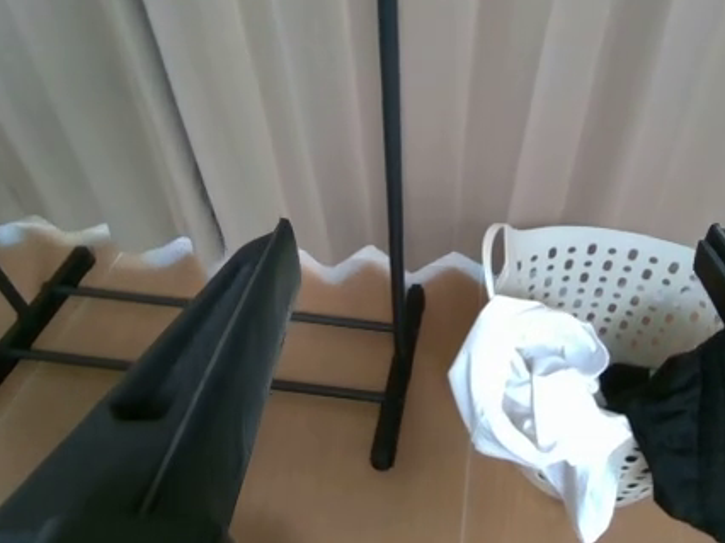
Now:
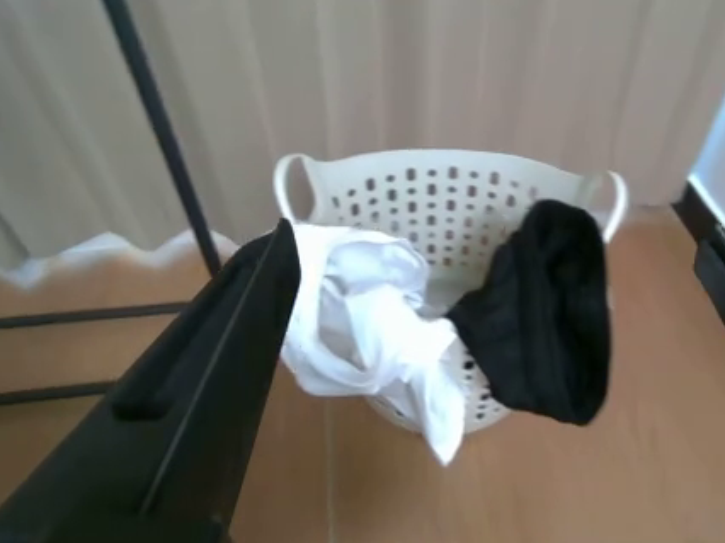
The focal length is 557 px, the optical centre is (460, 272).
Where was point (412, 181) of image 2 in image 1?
[591, 255]
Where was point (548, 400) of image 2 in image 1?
[718, 524]
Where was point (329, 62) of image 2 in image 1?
[534, 132]
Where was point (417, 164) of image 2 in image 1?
[600, 241]
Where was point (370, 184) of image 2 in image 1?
[551, 253]
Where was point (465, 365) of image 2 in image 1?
[627, 457]
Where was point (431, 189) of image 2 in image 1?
[607, 265]
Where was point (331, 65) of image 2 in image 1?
[534, 135]
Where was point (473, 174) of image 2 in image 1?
[653, 260]
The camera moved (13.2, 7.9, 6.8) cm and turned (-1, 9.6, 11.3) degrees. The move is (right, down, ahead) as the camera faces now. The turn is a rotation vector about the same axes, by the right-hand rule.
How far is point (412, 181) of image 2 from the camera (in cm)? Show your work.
In image 1: (591, 255)
Lens distortion: small
Without the rotation = (591, 255) rotated by (1, -9.6, -11.3) degrees = (489, 230)
Shift in x = 489 - 412 = 77 px
Pixels from centre = 489 - 460 = 29 px
Depth = (focal length * move right - pixels from centre * move ahead) / shift = (557 * 13.2 - 29 * 6.8) / 77 = (7352.4 - 197.2) / 77 = 7155.2 / 77 = 92.9 cm
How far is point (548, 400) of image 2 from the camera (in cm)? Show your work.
In image 1: (718, 524)
Lens distortion: small
Without the rotation = (718, 524) rotated by (1, -9.6, -11.3) degrees = (650, 454)
Shift in x = 650 - 548 = 102 px
Pixels from centre = 650 - 460 = 190 px
Depth = (focal length * move right - pixels from centre * move ahead) / shift = (557 * 13.2 - 190 * 6.8) / 102 = (7352.4 - 1292) / 102 = 6060.4 / 102 = 59.4 cm
